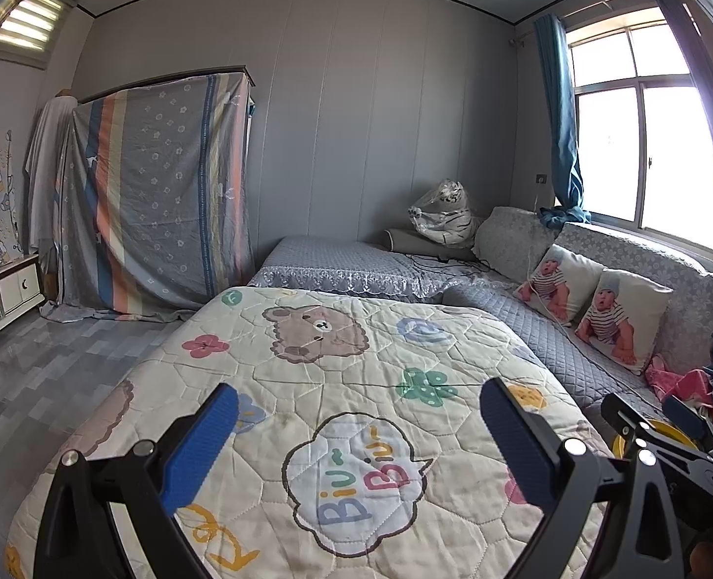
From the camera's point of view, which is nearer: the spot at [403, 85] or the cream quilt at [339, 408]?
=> It's the cream quilt at [339, 408].
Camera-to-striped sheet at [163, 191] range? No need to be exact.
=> Depth: 1.6 m.
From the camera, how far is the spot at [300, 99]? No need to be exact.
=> Close to 2.0 m.
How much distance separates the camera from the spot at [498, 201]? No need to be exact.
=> It's roughly 2.5 m from the lens.
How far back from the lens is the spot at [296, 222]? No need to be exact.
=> I'd estimate 2.3 m.
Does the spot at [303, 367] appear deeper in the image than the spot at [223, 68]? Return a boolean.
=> false
